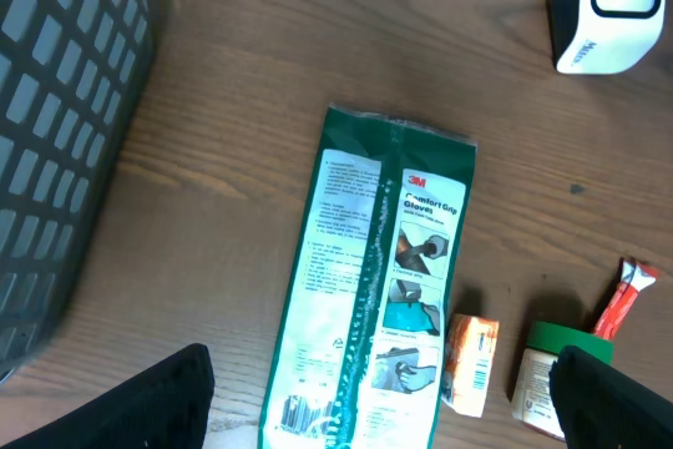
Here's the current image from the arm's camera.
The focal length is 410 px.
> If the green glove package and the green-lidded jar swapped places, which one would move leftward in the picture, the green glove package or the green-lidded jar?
The green-lidded jar.
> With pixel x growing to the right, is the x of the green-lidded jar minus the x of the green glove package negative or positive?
Positive.
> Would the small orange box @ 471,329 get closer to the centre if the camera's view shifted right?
Yes.
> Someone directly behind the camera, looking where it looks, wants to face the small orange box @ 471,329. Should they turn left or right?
Right.
